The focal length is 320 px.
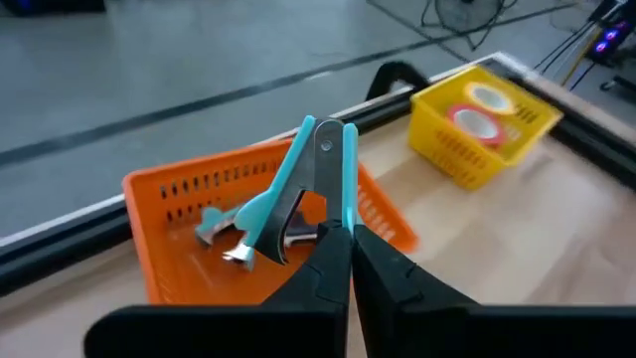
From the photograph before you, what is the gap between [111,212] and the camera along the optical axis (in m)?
0.213

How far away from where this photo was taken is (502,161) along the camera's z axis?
0.280 metres

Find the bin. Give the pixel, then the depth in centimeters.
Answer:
(163, 194), 20.6 centimeters

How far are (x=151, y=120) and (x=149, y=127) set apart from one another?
4.9 centimetres

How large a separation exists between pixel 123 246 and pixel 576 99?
0.637 m

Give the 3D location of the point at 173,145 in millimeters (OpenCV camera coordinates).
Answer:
(-643, -158, 1398)

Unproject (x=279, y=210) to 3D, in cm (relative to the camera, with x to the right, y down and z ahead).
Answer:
(-1.6, 1.1, 12.4)

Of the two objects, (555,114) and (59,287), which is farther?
(555,114)

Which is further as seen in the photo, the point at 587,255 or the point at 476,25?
the point at 476,25

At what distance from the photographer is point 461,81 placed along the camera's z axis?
35.8 centimetres

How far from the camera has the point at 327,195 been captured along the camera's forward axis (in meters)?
0.119

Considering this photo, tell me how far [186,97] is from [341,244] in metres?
1.742

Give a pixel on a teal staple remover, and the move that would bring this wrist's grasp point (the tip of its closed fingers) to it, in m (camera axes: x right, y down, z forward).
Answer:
(320, 184), offset (-0.010, -0.018, 0.011)

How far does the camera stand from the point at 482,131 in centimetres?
32.1

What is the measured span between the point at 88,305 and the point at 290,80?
185.2 centimetres

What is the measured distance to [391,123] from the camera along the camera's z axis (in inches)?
14.68

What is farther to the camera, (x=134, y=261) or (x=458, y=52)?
(x=458, y=52)

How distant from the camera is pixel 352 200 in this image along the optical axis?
114mm

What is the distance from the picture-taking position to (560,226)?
0.318m
